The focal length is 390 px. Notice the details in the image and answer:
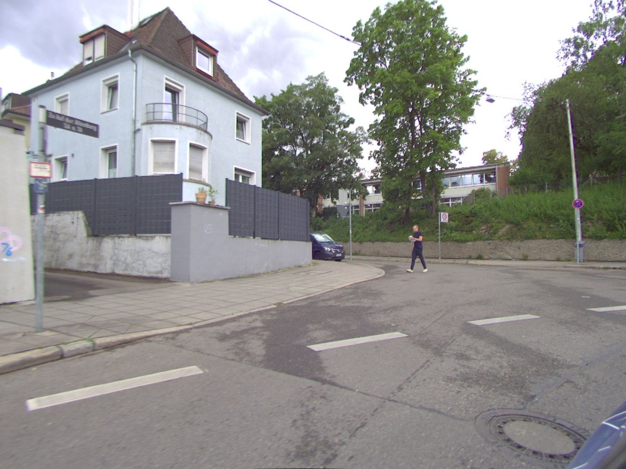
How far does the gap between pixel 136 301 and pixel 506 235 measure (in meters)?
22.6

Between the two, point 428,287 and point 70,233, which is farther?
point 70,233

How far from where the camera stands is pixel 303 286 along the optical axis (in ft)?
35.8

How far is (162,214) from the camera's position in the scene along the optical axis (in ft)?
39.4

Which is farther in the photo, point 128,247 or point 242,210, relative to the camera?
point 242,210

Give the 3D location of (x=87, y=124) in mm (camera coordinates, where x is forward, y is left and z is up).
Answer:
(5738, 3400, 1590)

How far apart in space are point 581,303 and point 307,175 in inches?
1221

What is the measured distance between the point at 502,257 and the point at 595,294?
1611 centimetres

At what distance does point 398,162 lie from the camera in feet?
108

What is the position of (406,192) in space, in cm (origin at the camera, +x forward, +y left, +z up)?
(2996, -717, 308)

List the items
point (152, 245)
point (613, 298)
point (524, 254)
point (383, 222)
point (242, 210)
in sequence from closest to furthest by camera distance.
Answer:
point (613, 298) → point (152, 245) → point (242, 210) → point (524, 254) → point (383, 222)

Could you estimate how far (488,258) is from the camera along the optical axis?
79.5 feet

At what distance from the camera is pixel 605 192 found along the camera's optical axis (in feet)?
72.2

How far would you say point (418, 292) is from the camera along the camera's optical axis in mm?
9636

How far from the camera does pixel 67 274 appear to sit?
37.9 ft

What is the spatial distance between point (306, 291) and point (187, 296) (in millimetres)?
2896

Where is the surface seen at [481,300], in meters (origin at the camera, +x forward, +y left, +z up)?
(8.46, -3.60, -1.36)

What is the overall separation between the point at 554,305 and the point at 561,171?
25903 millimetres

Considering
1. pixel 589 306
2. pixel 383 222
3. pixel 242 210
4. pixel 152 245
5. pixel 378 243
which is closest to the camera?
pixel 589 306

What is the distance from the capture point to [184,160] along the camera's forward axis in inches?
611

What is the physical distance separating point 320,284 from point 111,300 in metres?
5.49

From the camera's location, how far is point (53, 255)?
505 inches

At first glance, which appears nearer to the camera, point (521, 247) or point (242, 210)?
point (242, 210)
